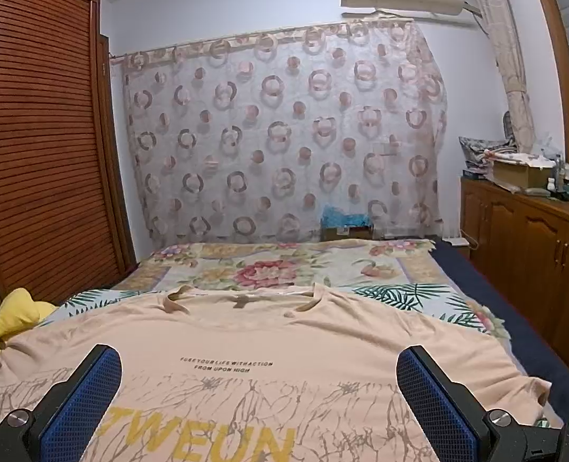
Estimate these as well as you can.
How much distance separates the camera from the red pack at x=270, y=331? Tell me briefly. I can't spot any red pack.
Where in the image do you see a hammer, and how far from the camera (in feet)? I don't see the hammer anywhere in the frame.
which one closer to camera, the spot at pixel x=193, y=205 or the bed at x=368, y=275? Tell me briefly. Should be the bed at x=368, y=275.
